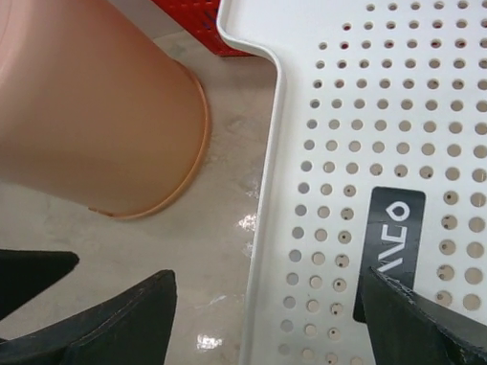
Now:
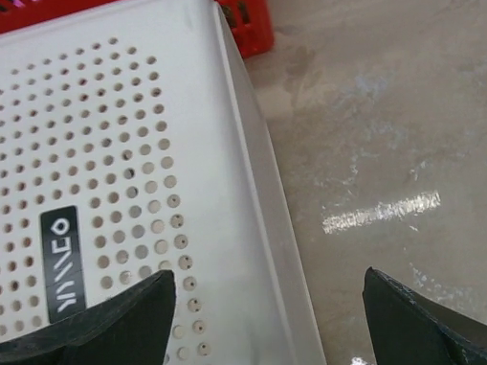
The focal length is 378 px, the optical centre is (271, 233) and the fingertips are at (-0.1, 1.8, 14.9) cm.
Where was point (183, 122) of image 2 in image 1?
out of view
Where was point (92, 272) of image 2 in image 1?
[427, 280]
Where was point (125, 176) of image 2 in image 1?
out of view
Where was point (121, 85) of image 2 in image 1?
out of view
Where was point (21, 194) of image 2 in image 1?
[352, 156]
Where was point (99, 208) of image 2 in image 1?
[456, 206]
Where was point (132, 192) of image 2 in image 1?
out of view
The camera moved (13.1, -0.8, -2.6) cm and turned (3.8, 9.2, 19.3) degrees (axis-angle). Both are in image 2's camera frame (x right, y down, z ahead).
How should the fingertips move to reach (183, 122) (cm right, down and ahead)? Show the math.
Match in image 1: out of view, so can't triangulate
Depth ≈ 19.1 cm
Right of the camera = (x - centre x) · depth / focal length = (183 - 271) · 19.1 / 378 = -4.4 cm
Down from the camera = (y - centre y) · depth / focal length = (122 - 233) · 19.1 / 378 = -5.6 cm
Offset = (right, down, depth) - fingertips = (-4.4, -5.6, 19.1) - (-0.1, 1.8, 14.9) = (-4.3, -7.4, 4.2) cm
If I closed now, would that point be between the fingertips? no
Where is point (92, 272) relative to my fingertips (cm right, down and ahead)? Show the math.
Match in image 1: (427, 280)
Lens distortion: small
Corrected for the turn = (427, 280) rotated by (-3.8, -9.2, -19.3) degrees = (372, 260)
Shift in x = 372 - 92 = 280 px
Pixels from centre = 372 - 271 = 101 px
Depth = (focal length · move right - pixels from centre · move ahead) / shift = (378 · 13.1 - 101 · (-2.6)) / 280 = (4951.8 - (-262.6)) / 280 = 5214.4 / 280 = 18.6 cm
Right of the camera = (x - centre x) · depth / focal length = (92 - 271) · 18.6 / 378 = -8.8 cm
Down from the camera = (y - centre y) · depth / focal length = (272 - 233) · 18.6 / 378 = 1.9 cm
Offset = (right, down, depth) - fingertips = (-8.8, 1.9, 18.6) - (-0.1, 1.8, 14.9) = (-8.7, 0.1, 3.7) cm
If I closed now, would that point be between the fingertips? no
